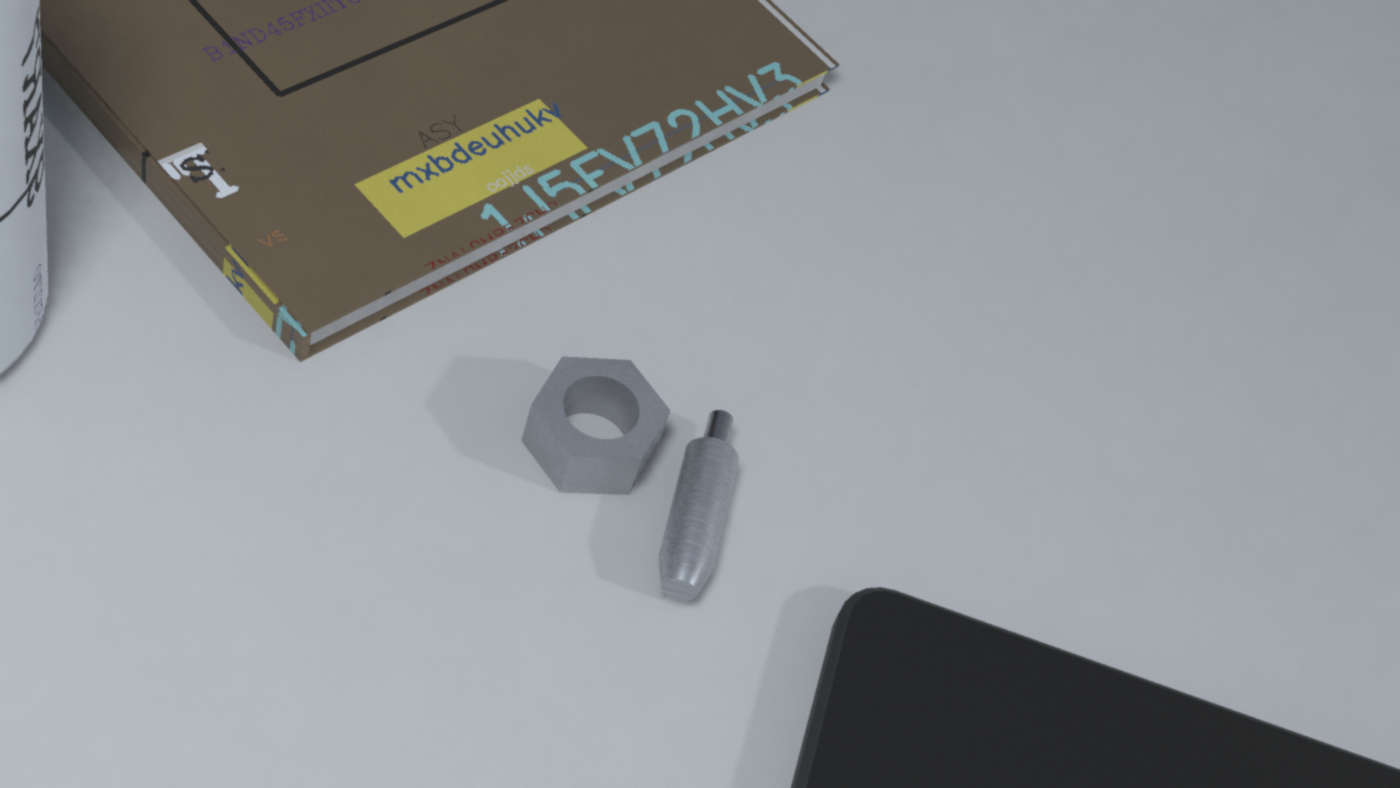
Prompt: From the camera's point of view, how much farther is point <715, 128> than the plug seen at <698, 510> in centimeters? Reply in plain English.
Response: Behind the plug seen at <698, 510>, at a greater camera distance, sits point <715, 128>, by 7.1 centimeters.

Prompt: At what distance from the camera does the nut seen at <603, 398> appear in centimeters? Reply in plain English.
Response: The nut seen at <603, 398> appears at a camera distance of 43.9 centimeters.

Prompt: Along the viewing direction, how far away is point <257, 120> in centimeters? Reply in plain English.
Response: Point <257, 120> has a depth from the camera of 45.9 centimeters.

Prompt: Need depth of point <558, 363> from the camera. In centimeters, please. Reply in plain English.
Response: Relative to the camera, point <558, 363> sits at a depth of 43.3 centimeters.

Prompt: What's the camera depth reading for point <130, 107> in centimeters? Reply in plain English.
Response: Point <130, 107> appears at a camera distance of 45.3 centimeters.

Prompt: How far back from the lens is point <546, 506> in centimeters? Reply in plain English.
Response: Relative to the camera, point <546, 506> sits at a depth of 42.7 centimeters.

